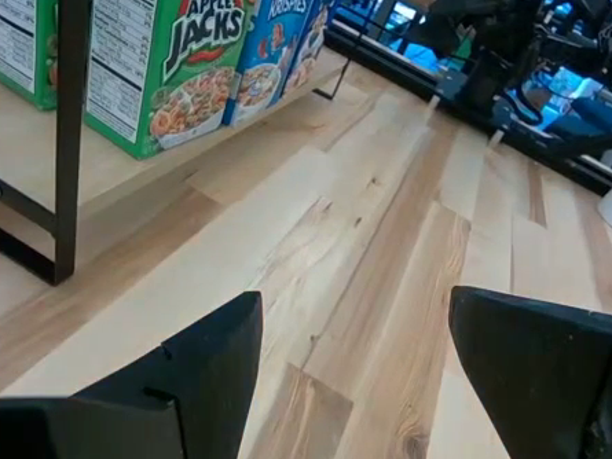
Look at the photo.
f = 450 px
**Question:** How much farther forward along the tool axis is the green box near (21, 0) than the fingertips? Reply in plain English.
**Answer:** Only counting the approach direction, the green box near (21, 0) is forward of the fingertip plane by 5 inches.

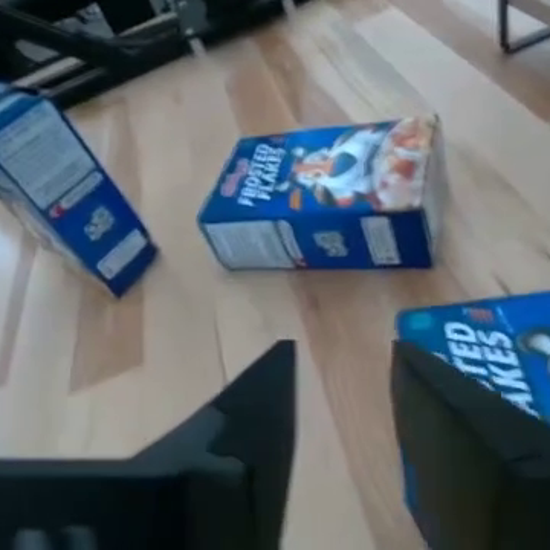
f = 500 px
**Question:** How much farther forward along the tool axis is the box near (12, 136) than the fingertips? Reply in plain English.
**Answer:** Only counting the approach direction, the box near (12, 136) is forward of the fingertip plane by 6 inches.

